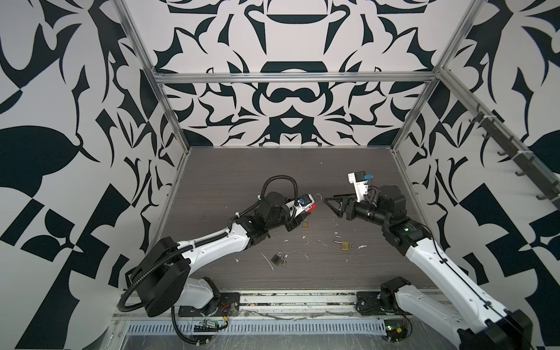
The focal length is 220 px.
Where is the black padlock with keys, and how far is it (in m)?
(278, 259), 0.850 m
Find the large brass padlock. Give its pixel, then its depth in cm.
(345, 245), 88.2 cm
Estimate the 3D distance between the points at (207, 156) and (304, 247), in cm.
73.7
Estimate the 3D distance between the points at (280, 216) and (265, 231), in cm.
8.1
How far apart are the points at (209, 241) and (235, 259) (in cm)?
40.6
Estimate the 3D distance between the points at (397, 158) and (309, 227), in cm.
70.4
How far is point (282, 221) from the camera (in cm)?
69.1
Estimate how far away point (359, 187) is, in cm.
67.1
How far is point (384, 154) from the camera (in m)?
1.262
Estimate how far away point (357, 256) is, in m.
0.874
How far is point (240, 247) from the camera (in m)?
0.578
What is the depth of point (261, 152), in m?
1.263
